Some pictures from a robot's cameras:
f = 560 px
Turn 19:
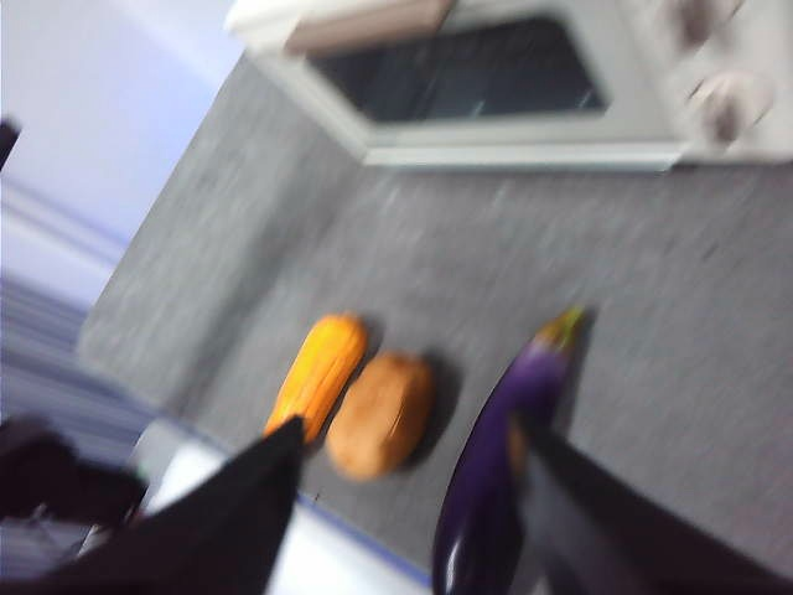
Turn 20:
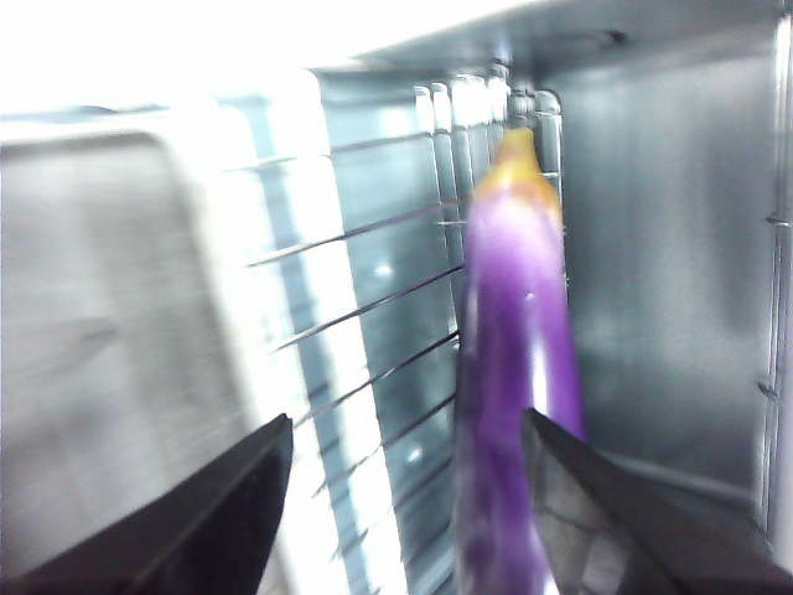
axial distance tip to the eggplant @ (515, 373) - 5.1cm
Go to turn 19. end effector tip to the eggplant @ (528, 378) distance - 23.1cm
